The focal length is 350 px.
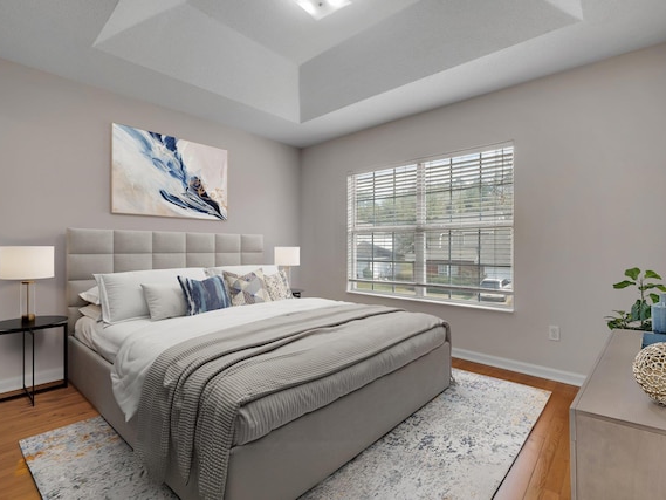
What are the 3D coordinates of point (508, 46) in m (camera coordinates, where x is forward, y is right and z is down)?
(2.54, 1.24, -1.44)

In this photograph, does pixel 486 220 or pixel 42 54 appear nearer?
pixel 42 54

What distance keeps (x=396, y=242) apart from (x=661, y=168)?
2.26 meters

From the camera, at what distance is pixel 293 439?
1.51 meters

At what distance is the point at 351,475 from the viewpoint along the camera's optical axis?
5.70ft

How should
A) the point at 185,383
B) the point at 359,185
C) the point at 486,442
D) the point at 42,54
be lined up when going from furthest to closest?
the point at 359,185
the point at 42,54
the point at 486,442
the point at 185,383

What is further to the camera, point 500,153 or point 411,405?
point 500,153

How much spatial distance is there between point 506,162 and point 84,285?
3.85 m

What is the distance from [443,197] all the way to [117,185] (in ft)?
10.4

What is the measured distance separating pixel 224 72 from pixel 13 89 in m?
1.61

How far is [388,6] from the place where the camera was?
2748 mm

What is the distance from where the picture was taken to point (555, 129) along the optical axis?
9.88ft

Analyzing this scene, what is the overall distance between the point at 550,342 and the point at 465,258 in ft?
3.33

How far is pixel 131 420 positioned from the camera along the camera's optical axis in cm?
182

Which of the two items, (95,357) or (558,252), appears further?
(558,252)

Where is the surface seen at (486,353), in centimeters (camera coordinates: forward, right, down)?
(343, 146, 99)

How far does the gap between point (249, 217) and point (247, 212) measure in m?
0.06

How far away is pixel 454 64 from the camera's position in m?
2.76

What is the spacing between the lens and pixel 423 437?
6.88 ft

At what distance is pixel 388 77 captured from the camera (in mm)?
3098

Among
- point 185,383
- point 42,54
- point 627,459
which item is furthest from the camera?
point 42,54

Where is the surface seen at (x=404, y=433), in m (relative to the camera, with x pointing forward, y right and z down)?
(2.13, 0.43, 1.11)

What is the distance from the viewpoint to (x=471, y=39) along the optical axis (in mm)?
2621
